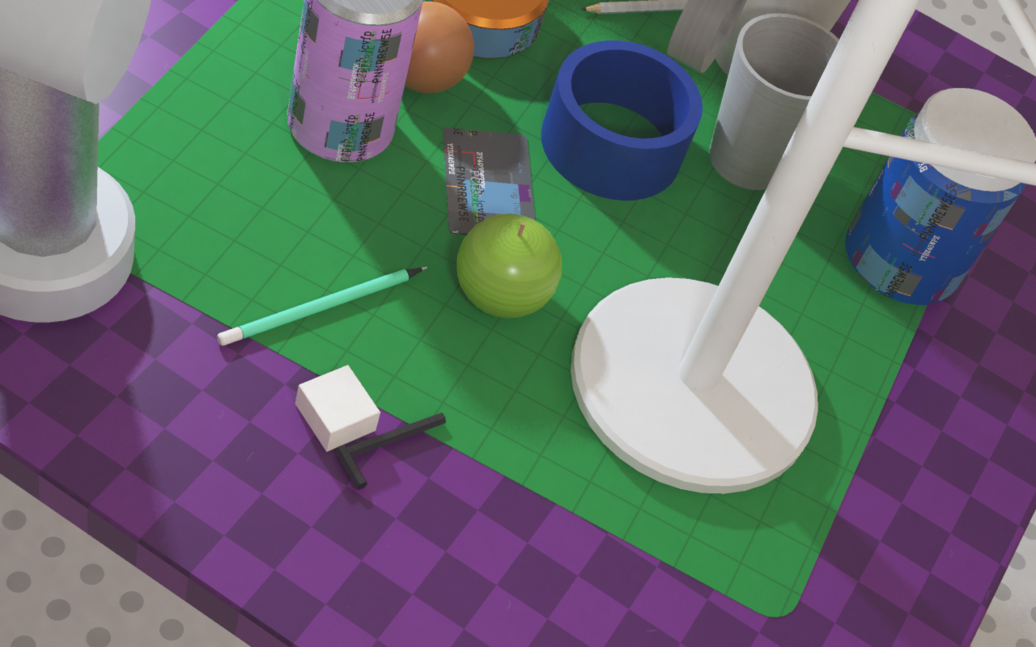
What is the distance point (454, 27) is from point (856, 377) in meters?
0.324

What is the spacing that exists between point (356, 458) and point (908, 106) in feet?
1.630

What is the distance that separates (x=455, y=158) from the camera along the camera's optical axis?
3.430 ft

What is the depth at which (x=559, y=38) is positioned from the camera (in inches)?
44.61

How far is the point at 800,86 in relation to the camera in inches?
42.38

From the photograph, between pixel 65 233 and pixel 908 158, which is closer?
pixel 908 158

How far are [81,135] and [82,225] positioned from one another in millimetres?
70

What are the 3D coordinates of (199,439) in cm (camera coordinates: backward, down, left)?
(-88.8, 6.1, 16.7)

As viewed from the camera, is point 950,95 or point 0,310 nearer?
point 0,310

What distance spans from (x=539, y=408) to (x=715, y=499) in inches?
4.31

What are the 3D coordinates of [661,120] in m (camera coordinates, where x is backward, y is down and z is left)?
(-1.093, -0.132, -0.093)

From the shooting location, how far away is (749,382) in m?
0.970

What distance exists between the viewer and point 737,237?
1057 millimetres

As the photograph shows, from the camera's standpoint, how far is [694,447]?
3.065 ft

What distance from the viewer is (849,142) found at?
0.804 metres

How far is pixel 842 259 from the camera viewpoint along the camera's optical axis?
3.493 feet

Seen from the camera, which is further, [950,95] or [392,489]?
[950,95]
